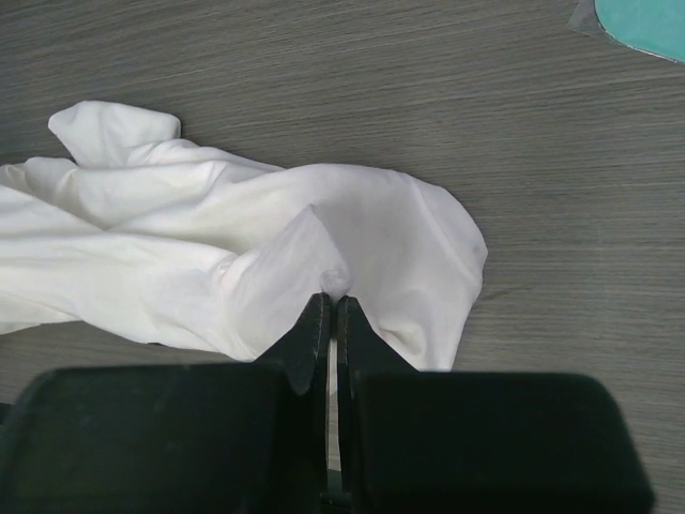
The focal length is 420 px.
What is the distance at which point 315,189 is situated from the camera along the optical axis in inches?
11.12

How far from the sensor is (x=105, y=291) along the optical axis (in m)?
0.35

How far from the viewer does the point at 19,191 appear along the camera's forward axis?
38.9cm

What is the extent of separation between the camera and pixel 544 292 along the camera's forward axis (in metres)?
0.28

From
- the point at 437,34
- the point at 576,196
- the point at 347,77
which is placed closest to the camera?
the point at 576,196

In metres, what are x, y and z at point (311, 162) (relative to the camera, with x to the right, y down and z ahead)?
(-0.025, -0.074, 0.328)

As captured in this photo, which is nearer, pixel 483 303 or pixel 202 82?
pixel 483 303

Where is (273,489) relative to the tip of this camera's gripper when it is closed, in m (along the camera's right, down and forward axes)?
(-0.005, 0.006, -0.106)

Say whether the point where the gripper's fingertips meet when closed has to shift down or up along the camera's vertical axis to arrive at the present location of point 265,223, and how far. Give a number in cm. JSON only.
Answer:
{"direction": "up", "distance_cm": 4.2}

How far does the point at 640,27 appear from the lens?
0.829 ft

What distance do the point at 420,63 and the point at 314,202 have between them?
12.7cm

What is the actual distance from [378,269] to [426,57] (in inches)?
6.20

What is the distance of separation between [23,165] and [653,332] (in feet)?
1.78

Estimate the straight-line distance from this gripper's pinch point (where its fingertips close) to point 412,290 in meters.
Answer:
0.12

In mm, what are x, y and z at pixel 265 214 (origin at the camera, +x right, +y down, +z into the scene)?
(-56, -30, 303)

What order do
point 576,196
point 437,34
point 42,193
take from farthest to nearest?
point 42,193 > point 437,34 > point 576,196

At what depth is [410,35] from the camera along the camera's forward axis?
0.981 feet

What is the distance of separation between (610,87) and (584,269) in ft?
0.38

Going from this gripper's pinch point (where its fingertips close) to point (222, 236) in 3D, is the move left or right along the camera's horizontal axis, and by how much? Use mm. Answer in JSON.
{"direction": "left", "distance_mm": 90}

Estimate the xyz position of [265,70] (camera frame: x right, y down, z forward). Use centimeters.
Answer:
(-6.3, -15.1, 33.8)

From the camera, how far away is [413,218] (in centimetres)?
27.3

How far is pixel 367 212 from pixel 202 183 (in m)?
0.14

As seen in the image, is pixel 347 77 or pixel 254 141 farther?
pixel 254 141

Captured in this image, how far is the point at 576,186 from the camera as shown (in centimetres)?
26.9

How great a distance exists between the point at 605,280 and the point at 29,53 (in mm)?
563

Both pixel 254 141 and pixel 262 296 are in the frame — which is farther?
pixel 254 141

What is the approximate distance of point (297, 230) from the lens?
266 mm
